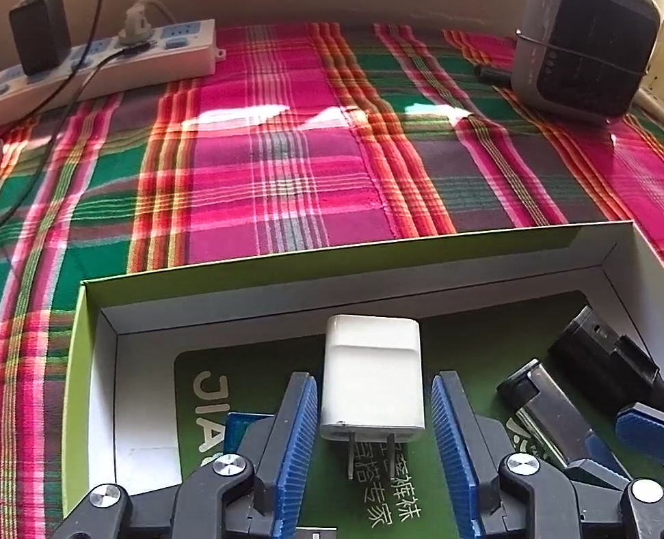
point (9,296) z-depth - 165 millimeters
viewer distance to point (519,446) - 137 millimeters
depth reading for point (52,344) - 151 millimeters
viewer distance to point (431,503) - 124 millimeters
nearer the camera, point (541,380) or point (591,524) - Point (591,524)
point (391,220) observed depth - 207 millimeters
